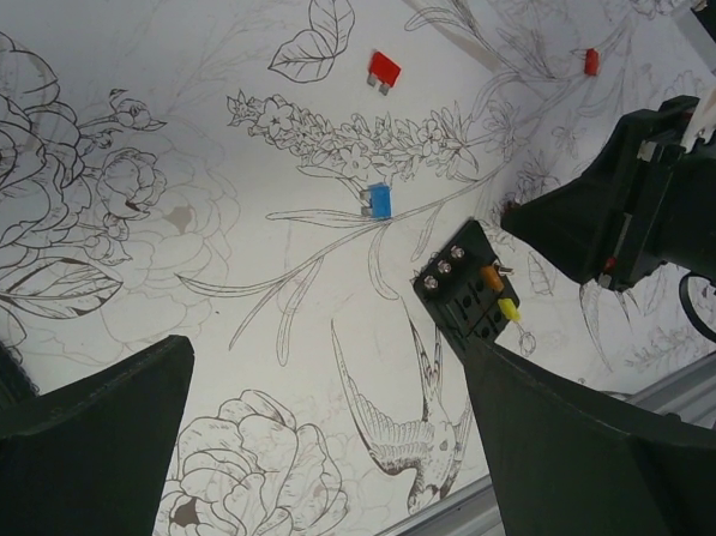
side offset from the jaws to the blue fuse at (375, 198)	Right 1.3 inches.
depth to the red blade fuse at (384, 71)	10.8 inches.
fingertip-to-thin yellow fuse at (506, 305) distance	8.3 inches.
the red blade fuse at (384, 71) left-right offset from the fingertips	Right 1.4 inches.
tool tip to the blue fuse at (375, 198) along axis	5.6 inches.
